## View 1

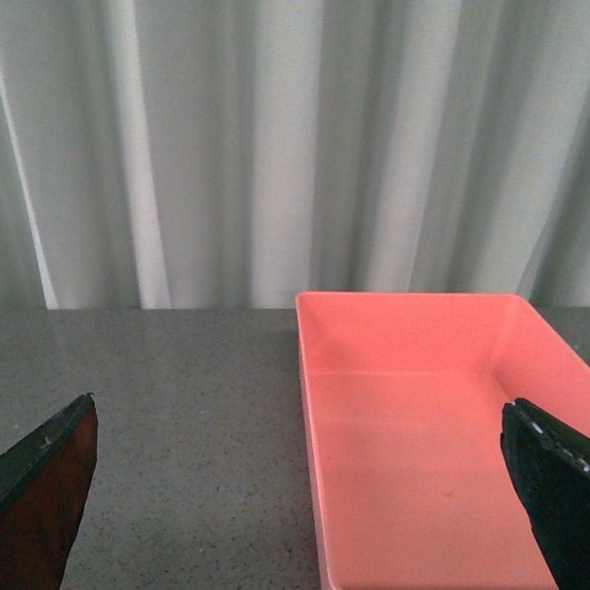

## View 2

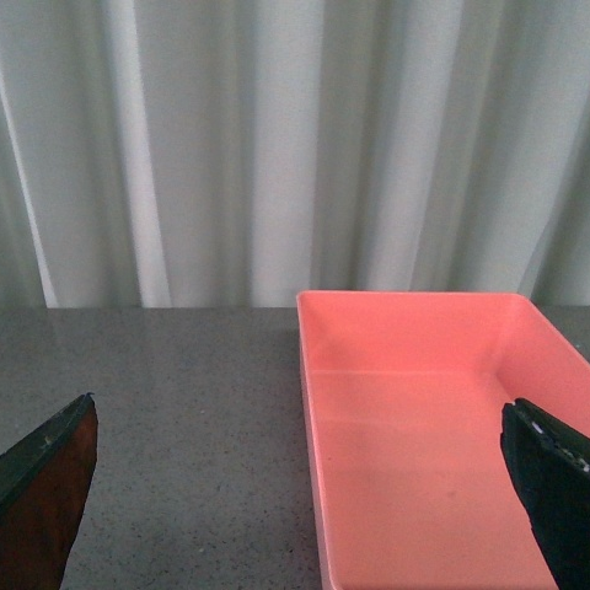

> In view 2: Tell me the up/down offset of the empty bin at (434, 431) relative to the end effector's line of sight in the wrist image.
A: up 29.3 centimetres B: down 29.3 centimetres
B: down 29.3 centimetres
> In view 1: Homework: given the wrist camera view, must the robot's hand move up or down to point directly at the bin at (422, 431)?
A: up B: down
B: down
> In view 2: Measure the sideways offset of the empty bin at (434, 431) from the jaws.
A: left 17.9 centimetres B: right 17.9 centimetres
B: right 17.9 centimetres
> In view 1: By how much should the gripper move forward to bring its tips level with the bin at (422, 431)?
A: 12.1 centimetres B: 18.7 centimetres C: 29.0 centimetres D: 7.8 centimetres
C: 29.0 centimetres
